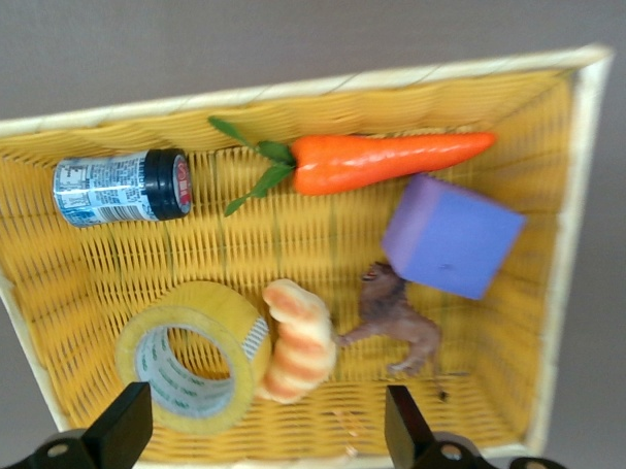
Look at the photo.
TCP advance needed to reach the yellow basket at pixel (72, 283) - 165 millimeters
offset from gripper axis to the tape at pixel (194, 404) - Left: 72 millimeters, down: 84 millimeters
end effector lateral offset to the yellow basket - Left: 172 millimeters
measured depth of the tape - 321 millimeters
